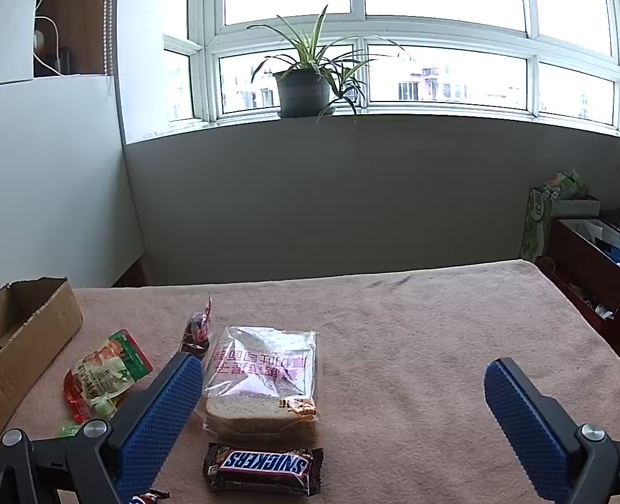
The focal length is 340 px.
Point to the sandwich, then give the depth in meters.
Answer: x=264, y=381, 0.234m
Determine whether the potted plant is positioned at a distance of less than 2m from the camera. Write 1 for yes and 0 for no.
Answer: 1
